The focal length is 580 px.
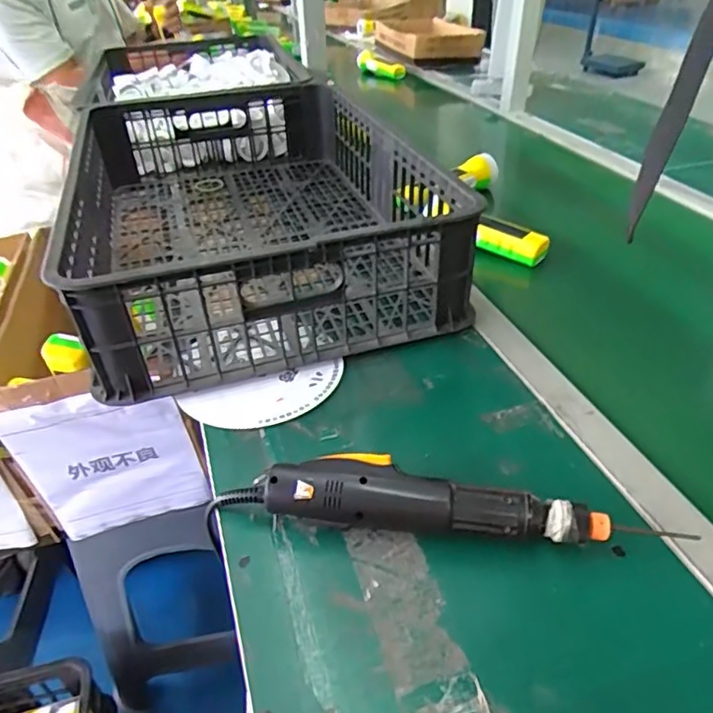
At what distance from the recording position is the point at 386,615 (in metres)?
0.380

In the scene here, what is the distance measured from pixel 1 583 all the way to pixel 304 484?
3.654 feet

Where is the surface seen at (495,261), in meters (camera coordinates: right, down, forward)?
(0.187, -0.128, 0.782)

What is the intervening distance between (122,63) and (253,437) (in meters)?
1.151

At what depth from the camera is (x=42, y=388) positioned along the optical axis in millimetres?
599

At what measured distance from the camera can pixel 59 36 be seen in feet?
4.321

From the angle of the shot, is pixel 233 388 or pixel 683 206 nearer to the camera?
pixel 233 388

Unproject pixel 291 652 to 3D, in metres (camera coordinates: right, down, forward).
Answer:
(-0.041, 0.185, 0.362)

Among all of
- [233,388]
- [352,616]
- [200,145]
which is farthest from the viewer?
[200,145]

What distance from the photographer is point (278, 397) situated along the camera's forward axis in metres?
0.555

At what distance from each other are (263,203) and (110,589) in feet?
2.056

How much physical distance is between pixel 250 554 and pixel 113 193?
713mm

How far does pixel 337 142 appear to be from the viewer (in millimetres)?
984

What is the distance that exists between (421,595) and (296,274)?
44.2cm

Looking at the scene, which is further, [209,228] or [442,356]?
[209,228]

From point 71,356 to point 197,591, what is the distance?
0.873 meters

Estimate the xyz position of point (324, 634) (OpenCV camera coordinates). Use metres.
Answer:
(-0.020, 0.178, 0.371)

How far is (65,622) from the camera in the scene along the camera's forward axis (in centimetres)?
120.6

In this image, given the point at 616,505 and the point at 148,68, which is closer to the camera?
the point at 616,505

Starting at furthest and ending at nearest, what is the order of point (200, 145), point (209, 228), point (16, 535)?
point (200, 145)
point (209, 228)
point (16, 535)

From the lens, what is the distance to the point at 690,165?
1.017m

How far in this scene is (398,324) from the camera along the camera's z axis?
0.629 meters

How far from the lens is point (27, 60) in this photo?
138.8cm
